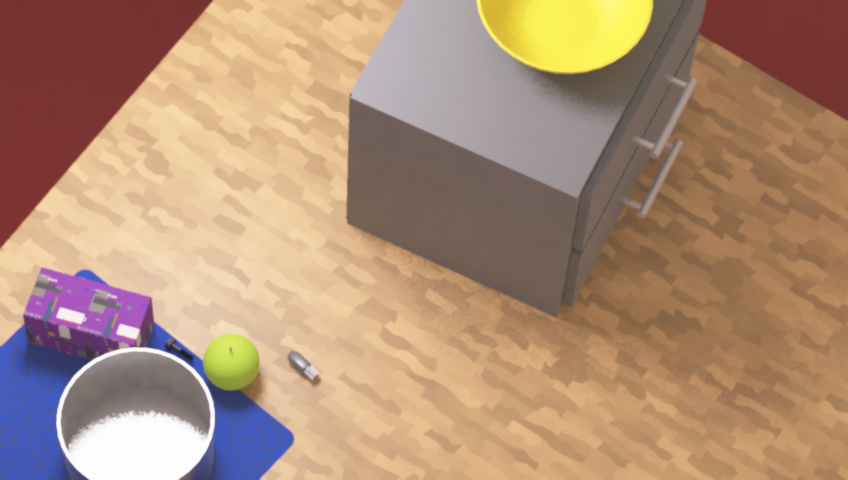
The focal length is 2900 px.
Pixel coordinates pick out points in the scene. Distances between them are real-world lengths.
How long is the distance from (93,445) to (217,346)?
6.94 inches

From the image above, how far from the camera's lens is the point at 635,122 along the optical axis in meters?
3.17

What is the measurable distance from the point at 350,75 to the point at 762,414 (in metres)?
0.64

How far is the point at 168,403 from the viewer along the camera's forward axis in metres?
3.26

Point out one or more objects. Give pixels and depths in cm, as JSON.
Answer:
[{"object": "plug", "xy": [302, 365], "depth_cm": 327.9}]

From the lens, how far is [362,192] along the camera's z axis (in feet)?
10.82

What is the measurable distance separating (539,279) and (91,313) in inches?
19.82

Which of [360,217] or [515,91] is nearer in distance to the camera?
[515,91]

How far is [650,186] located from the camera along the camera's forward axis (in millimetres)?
3331

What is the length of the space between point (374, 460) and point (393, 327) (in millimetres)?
167

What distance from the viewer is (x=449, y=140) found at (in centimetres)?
310.6

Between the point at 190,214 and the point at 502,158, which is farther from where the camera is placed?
the point at 190,214

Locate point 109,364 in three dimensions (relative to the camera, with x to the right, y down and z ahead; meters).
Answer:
(-0.347, 0.137, 3.205)

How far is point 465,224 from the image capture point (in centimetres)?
324.7

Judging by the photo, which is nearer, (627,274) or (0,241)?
(627,274)

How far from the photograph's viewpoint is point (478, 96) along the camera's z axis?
3.13 metres

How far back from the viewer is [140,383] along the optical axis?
3262 mm

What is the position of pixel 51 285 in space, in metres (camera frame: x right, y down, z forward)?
(-0.417, 0.051, 3.250)
